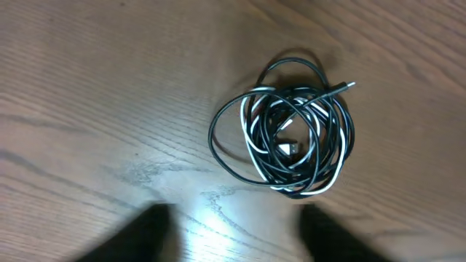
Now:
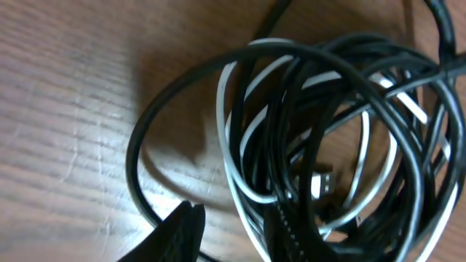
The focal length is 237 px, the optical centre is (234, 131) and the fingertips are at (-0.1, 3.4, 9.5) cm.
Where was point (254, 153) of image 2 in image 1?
[256, 132]
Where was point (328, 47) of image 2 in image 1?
[280, 90]
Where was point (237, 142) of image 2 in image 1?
[249, 129]
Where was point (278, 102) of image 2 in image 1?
[264, 111]
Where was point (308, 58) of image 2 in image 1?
[272, 95]
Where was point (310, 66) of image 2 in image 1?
[272, 98]
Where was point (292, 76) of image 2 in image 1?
[266, 102]
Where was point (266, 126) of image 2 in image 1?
[260, 122]
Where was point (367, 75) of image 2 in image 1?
[292, 99]
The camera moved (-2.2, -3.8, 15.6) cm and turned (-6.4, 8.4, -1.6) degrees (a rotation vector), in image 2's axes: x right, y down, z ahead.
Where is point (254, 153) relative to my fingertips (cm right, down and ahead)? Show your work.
Match in image 1: (256, 132)
Lens distortion: small
Corrected for the turn = (256, 132) rotated by (6.4, -8.4, 1.6) degrees = (222, 106)
Parallax in y = 106 - 153 = -47 px
Pixels from centre = 106 - 131 = -25 px
Depth = (focal length * move down - pixels from centre * move ahead) / parallax = (237 * (-3.8) - (-25) * 15.6) / (-47) = (-900.6 - (-390)) / (-47) = -510.6 / (-47) = 10.9 cm
Right of the camera = (x - centre x) * depth / focal length = (254 - 234) * 10.9 / 237 = 0.9 cm
Down from the camera = (y - centre y) * depth / focal length = (153 - 131) * 10.9 / 237 = 1.0 cm
Offset = (right, down, depth) - fingertips = (0.9, 1.0, 10.9) - (-0.1, 3.4, 9.5) = (1.0, -2.4, 1.4) cm
Between the fingers? no
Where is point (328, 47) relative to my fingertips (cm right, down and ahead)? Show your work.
Match in image 1: (280, 90)
Lens distortion: small
Corrected for the turn = (280, 90) rotated by (6.4, -8.4, 1.6) degrees = (247, 64)
Parallax in x = 247 - 328 = -81 px
Pixels from centre = 247 - 234 = 13 px
Depth = (focal length * move right - pixels from centre * move ahead) / parallax = (237 * (-2.2) - 13 * 15.6) / (-81) = (-521.4 - 202.8) / (-81) = -724.2 / (-81) = 8.9 cm
Right of the camera = (x - centre x) * depth / focal length = (328 - 234) * 8.9 / 237 = 3.5 cm
Down from the camera = (y - centre y) * depth / focal length = (47 - 131) * 8.9 / 237 = -3.2 cm
Offset = (right, down, depth) - fingertips = (3.5, -3.2, 8.9) - (-0.1, 3.4, 9.5) = (3.6, -6.6, -0.6) cm
Between the fingers? no
